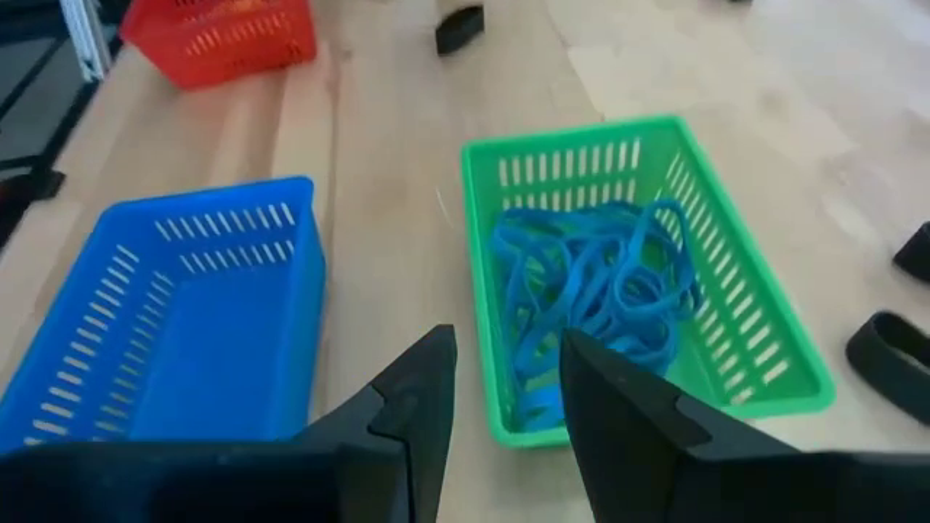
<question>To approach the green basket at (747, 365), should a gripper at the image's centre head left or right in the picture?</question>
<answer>right</answer>
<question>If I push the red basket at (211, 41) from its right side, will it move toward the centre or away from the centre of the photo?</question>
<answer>away from the centre</answer>
